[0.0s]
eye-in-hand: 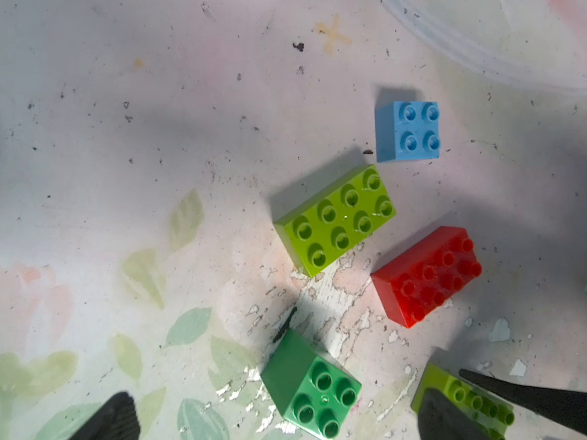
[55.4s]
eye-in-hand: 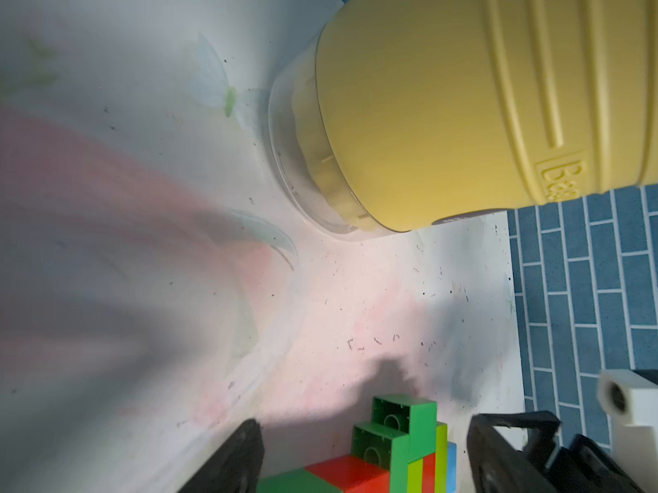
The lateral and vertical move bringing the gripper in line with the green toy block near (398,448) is 2.1cm to the right and 8.1cm down.
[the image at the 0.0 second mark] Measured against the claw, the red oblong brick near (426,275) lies right.
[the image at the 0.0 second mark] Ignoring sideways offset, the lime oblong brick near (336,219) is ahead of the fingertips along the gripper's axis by 9.9cm.
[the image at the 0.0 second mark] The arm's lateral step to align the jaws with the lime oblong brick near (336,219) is 3.3cm to the right.
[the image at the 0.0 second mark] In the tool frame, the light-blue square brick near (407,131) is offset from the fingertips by 7.8cm to the right, 3.4cm up and 13.3cm forward.
